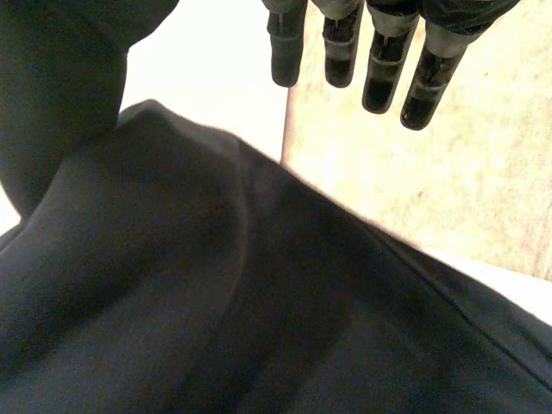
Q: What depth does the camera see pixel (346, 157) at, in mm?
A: Looking through the camera, pixel (346, 157) is about 761 mm away.
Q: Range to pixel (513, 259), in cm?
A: Pixel (513, 259) sits 55.8 cm from the camera.
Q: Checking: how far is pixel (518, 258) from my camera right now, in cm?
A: Looking through the camera, pixel (518, 258) is about 55.2 cm away.
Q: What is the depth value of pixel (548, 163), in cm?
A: Relative to the camera, pixel (548, 163) sits at a depth of 51.7 cm.
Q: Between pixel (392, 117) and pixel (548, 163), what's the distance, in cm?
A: The actual distance between pixel (392, 117) and pixel (548, 163) is close to 27.1 cm.
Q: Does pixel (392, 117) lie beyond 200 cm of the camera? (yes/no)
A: No.
